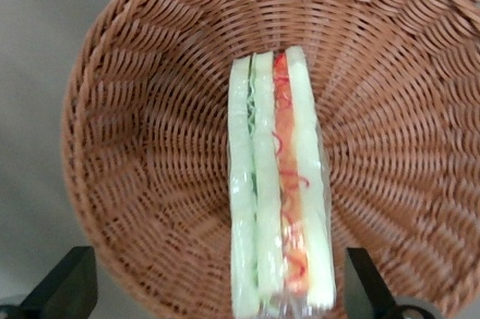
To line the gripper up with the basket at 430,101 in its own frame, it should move 13.1 centimetres to the right and 4.3 centimetres up.
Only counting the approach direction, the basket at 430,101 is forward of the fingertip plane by 12.9 centimetres.
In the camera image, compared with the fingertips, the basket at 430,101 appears higher.
